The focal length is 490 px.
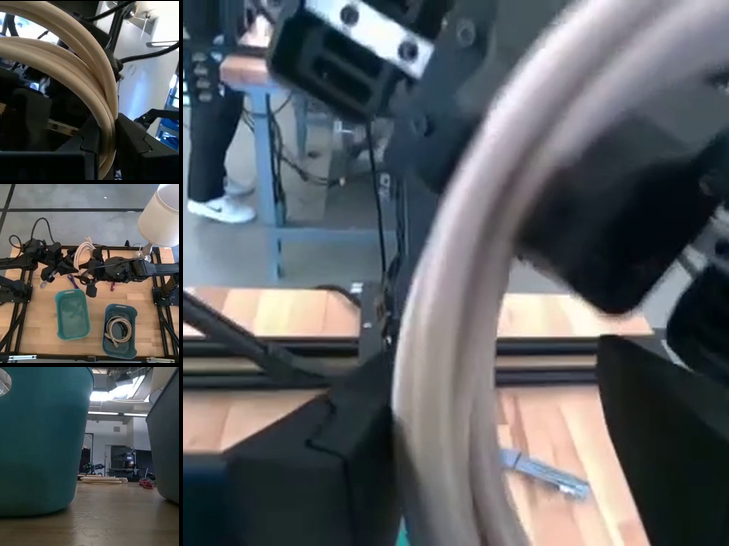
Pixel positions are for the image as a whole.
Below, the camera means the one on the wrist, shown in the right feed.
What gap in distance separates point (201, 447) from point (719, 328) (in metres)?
0.56

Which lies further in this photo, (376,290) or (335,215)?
(335,215)

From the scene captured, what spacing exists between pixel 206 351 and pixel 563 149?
650 millimetres

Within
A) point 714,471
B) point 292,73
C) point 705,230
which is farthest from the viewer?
point 292,73

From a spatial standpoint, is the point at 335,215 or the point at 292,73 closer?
the point at 292,73

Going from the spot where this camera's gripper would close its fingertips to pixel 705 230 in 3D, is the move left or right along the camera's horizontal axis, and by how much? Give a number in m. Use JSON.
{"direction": "right", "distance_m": 0.054}

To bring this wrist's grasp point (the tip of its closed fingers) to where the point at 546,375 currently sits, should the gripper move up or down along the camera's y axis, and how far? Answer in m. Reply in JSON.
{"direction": "down", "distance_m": 0.121}

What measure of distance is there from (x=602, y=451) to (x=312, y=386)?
36.5 centimetres

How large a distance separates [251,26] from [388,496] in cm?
216.4

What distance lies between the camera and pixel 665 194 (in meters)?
0.12

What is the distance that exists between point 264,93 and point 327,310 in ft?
3.96

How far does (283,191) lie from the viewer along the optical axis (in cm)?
215.4

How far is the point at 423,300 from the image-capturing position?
0.260 ft

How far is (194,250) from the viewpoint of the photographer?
2.06 m

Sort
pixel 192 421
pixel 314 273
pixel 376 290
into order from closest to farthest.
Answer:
pixel 192 421 < pixel 376 290 < pixel 314 273

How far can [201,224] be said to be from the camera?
87.09 inches

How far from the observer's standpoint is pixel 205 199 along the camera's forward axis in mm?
2185

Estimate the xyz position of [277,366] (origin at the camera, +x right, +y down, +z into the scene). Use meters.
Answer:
(-0.209, 0.110, 0.586)

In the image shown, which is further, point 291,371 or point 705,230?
point 291,371

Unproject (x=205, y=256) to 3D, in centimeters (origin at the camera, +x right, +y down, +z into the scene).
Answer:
(-102.5, -6.5, 204.2)

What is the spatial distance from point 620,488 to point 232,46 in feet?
5.93

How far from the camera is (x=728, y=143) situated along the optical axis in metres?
0.12

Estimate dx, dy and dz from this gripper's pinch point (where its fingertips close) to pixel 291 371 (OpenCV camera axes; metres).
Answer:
(-0.210, 0.101, 0.486)

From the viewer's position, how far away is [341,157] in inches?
90.26

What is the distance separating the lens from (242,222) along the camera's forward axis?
2258mm

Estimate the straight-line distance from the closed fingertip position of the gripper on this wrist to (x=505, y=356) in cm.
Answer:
59.2

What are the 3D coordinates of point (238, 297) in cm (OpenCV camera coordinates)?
(-31.8, 3.7, 73.1)
